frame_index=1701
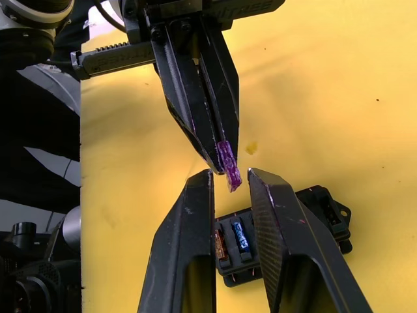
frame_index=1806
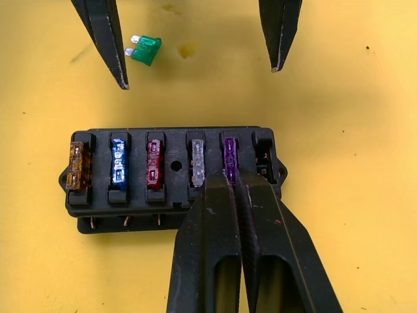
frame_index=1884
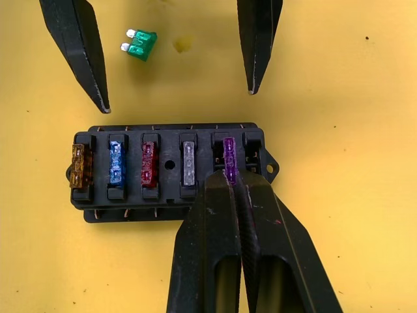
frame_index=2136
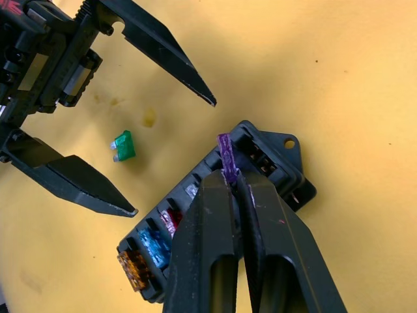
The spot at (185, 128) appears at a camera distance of 160 mm.
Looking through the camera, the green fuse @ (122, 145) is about 174 mm away.
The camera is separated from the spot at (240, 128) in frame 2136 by 118 mm.
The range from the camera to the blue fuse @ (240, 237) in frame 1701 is 169 mm.
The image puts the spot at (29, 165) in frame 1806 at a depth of 129 mm.
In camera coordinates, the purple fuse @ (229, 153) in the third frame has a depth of 107 mm.
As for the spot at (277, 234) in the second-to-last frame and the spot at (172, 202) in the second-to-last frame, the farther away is the spot at (172, 202) in the second-to-last frame.
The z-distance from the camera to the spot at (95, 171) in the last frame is 145 mm.
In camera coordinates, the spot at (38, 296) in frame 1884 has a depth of 127 mm.
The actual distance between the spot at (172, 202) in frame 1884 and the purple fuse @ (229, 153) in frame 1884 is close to 35 mm.
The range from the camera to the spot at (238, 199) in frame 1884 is 80 mm.
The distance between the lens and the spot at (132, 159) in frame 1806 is 109 mm.
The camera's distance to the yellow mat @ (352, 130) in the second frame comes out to 150 mm.
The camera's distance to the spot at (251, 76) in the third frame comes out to 125 mm.
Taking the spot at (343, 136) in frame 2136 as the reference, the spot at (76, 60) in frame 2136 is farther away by 21 mm.
